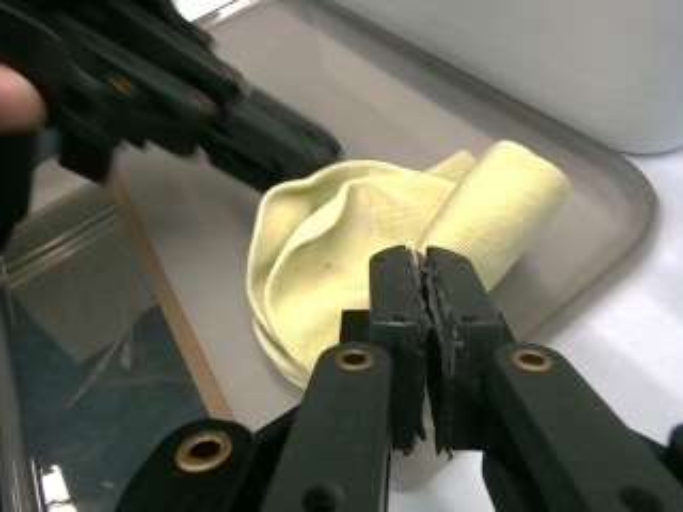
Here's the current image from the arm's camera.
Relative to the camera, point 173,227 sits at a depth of 21.3 centimeters.
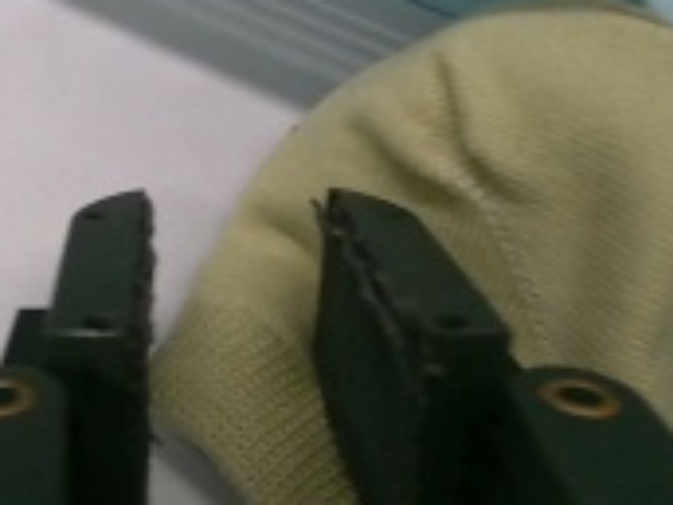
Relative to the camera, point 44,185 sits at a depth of 12.0 centimeters.
